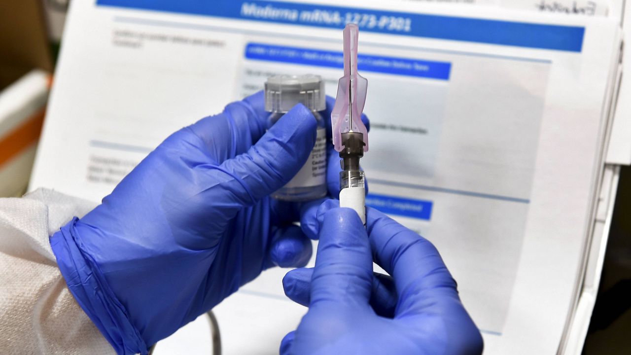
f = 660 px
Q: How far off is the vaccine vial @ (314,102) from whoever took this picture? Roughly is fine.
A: It's about 9 in away.
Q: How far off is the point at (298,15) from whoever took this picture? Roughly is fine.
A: It's about 12 in away.
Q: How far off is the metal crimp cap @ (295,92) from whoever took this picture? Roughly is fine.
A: It's about 9 in away.
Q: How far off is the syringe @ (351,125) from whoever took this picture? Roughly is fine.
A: It's about 8 in away.
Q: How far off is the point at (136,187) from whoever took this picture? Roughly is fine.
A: It's about 9 in away.
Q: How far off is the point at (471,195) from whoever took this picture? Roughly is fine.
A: It's about 11 in away.
